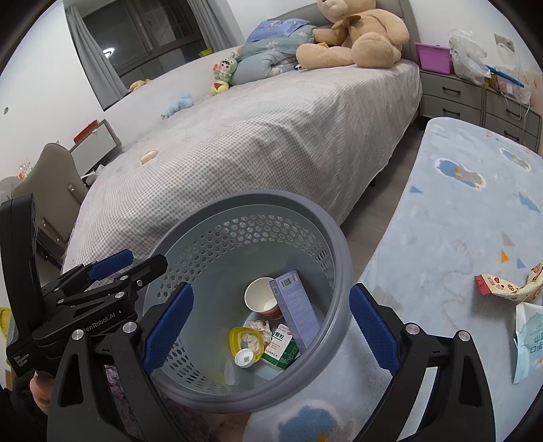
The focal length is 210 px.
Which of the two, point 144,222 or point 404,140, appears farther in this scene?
point 404,140

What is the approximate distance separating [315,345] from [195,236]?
23.8 cm

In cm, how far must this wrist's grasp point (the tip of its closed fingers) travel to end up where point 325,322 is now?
4.8

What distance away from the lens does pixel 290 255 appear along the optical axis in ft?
1.06

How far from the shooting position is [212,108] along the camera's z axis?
26.83 inches

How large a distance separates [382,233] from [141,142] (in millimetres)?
1162

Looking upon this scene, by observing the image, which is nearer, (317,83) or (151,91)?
(317,83)

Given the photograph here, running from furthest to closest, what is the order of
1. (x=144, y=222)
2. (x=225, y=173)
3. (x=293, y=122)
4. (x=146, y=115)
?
(x=146, y=115), (x=293, y=122), (x=225, y=173), (x=144, y=222)

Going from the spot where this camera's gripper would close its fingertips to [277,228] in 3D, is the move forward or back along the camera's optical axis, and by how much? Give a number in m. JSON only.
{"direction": "forward", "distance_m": 0.168}

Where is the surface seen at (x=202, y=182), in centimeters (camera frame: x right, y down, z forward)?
(-11.4, -7.5, 32.5)

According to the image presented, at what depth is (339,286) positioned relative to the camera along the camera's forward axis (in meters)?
0.15

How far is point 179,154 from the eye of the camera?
0.37 meters

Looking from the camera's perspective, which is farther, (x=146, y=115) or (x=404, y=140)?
(x=146, y=115)

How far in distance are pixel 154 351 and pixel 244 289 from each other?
0.34m

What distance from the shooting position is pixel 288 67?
1130 mm

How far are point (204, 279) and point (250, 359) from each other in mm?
171

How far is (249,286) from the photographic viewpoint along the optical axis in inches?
15.27

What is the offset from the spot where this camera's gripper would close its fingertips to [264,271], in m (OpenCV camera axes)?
(-0.015, 0.042, 0.247)

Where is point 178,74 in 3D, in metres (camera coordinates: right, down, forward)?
(-0.779, -1.282, 1.262)

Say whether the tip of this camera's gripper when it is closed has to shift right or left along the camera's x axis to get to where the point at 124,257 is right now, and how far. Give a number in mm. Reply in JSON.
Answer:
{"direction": "left", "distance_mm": 165}

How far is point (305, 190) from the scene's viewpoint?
0.48 metres

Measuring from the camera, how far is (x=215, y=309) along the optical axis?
362mm

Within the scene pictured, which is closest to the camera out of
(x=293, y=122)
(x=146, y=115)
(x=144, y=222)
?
(x=144, y=222)

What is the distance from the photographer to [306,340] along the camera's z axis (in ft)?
1.01

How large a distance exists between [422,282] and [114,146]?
1.45 m

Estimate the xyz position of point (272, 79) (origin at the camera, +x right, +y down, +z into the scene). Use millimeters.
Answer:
(1, -852, 976)

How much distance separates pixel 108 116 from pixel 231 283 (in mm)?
1641
